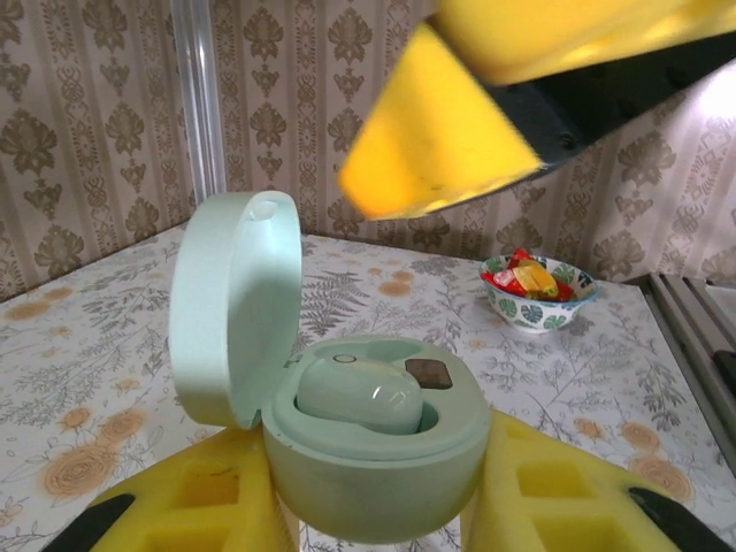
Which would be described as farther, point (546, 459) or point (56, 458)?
point (56, 458)

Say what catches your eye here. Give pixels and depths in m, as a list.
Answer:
- mint charging case [374,461]: 0.061 m

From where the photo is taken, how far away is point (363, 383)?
0.235ft

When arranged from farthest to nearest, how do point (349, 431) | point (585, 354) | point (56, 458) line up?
point (585, 354)
point (56, 458)
point (349, 431)

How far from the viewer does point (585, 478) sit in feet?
0.208

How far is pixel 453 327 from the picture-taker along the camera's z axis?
488 mm

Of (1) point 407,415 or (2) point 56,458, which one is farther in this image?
(2) point 56,458

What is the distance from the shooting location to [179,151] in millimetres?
745

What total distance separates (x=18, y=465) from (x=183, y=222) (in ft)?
1.750

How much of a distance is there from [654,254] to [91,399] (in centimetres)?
69.7

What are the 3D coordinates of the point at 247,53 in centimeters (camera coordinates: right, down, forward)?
(-19.6, -35.2, 70.1)

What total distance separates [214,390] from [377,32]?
0.674m

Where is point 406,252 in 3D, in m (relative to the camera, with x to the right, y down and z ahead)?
(0.052, -0.037, 0.678)

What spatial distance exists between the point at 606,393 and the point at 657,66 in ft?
1.137

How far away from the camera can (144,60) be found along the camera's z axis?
645 mm

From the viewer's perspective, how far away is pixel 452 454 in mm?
63

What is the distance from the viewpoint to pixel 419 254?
26.40 inches

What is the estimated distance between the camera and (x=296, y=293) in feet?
0.349
